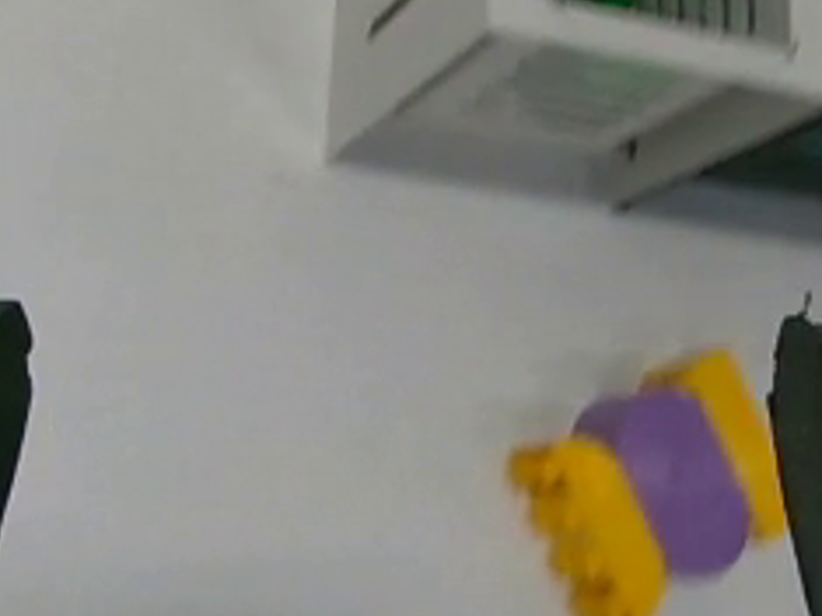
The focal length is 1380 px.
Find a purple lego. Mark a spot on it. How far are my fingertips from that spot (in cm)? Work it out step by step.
Where the fingertips would meet: at (391, 341), depth ≈ 14.9 cm
Purple lego: at (662, 435), depth ≈ 44.3 cm
Forward = object depth − fingertip depth = 44.3 − 14.9 = 29.4 cm
Right of the fingertips ≈ 7.5 cm
Down from the fingertips ≈ 6.3 cm
Total distance = √(forward² + right² + down²) = √(29.4² + 7.5² + 6.3²) = 31.0 cm
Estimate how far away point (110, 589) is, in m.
0.393
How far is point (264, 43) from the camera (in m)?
0.453
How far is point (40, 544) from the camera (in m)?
0.388
